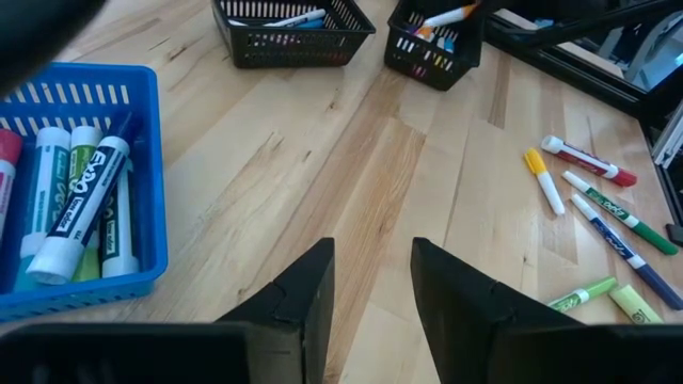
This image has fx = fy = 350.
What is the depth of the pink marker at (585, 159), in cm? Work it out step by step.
Physical span ≈ 12.4 cm
Edges: (544, 140), (634, 183)
Apparent span = √((634 - 544)² + (183 - 140)²) = 100 px
Distance = focal length · physical span / apparent span = 350 · 12.4 / 100 = 43.4 cm
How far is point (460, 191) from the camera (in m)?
0.333
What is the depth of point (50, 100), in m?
0.223
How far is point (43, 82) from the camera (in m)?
0.214
